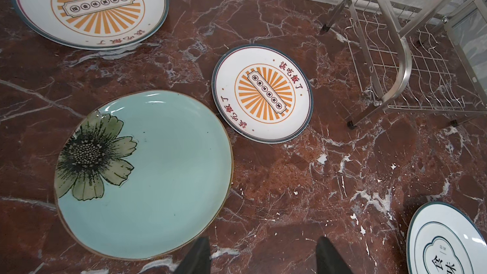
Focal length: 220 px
To grasp the pale green plate at [157, 174], the jaws have to slide left.
Along the tool axis, the pale green plate at [157, 174] sits beyond the tool tip by 16.7 centimetres.
